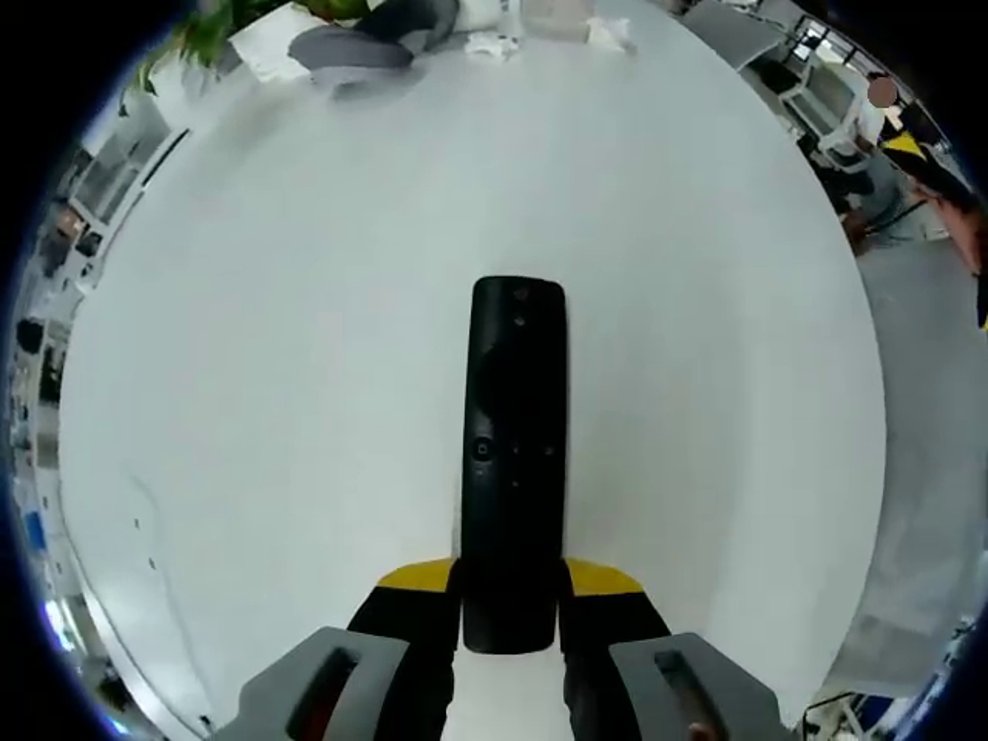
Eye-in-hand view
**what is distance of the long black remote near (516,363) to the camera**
About 110 millimetres

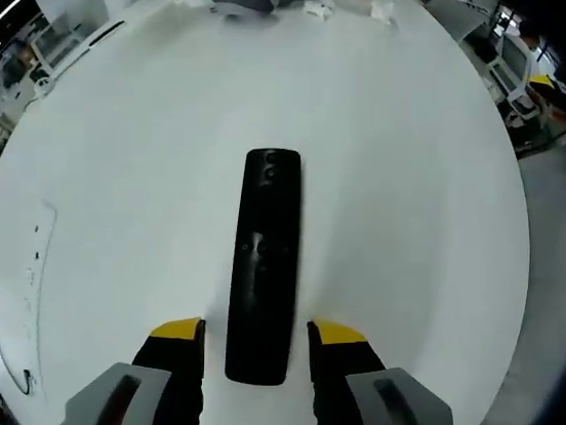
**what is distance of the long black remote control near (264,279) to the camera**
About 110 millimetres

